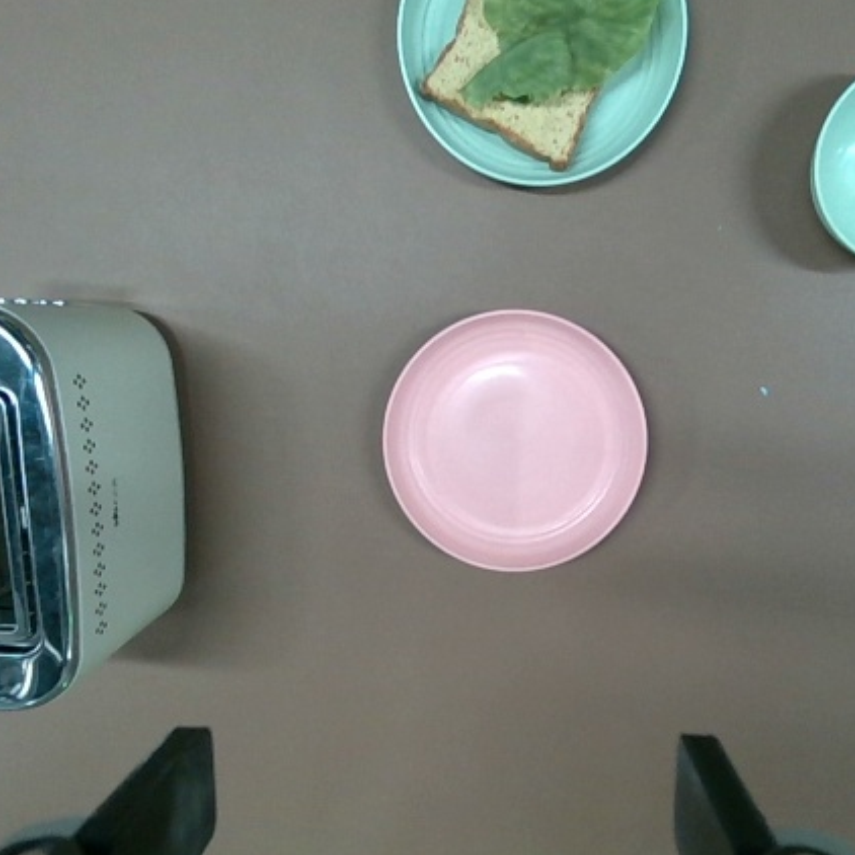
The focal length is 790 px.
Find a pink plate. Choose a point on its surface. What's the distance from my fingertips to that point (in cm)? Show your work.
Where the fingertips would meet: pixel (447, 777), depth ≈ 16.4 cm
Pink plate: pixel (515, 440), depth ≈ 61.2 cm
Ahead = object depth - fingertip depth = 61.2 - 16.4 = 44.8 cm
Right of the fingertips ≈ 2.5 cm
Down from the fingertips ≈ -9.3 cm
Total distance = sqrt(ahead^2 + right^2 + down^2) = sqrt(44.8^2 + 2.5^2 + (-9.3)^2) = 45.8 cm
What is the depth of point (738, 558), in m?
0.622
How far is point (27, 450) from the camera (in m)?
0.449
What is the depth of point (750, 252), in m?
0.579
